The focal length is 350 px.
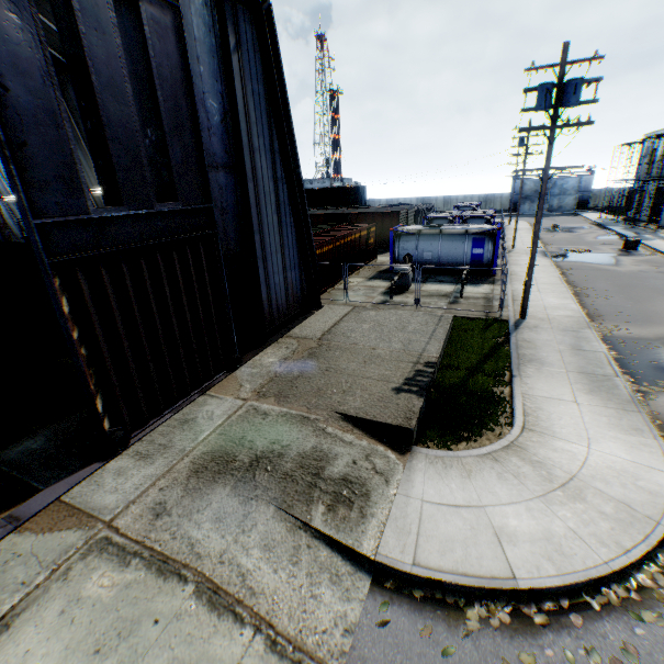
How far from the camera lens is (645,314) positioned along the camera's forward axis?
1591 cm

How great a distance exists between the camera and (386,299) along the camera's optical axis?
1936 centimetres

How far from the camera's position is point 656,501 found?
266 inches

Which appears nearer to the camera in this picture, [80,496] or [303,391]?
[80,496]

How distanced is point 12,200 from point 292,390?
2368 centimetres

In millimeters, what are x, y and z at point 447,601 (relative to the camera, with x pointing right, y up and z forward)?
(1766, -4151, 5496)

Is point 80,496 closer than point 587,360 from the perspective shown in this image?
Yes

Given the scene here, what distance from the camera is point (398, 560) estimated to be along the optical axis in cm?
592

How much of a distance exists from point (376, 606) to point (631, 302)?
63.1ft

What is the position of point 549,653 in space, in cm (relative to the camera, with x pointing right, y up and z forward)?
(293, -434, 486)

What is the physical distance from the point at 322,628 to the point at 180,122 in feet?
35.1

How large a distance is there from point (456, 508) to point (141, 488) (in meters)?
6.16

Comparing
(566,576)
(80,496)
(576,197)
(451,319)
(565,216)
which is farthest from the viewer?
(576,197)

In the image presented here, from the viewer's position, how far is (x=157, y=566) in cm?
547

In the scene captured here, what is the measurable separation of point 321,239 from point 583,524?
737 inches

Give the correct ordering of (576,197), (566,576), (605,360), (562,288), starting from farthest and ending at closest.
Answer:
(576,197) > (562,288) > (605,360) > (566,576)

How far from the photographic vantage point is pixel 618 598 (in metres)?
5.44

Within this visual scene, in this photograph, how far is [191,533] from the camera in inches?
235

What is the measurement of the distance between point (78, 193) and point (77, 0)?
11.2 ft

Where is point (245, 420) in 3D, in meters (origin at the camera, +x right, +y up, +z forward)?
(-2.19, -2.24, 8.85)

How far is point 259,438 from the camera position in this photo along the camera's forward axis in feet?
26.9

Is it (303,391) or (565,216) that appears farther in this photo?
(565,216)

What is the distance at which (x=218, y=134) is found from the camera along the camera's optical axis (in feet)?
32.8
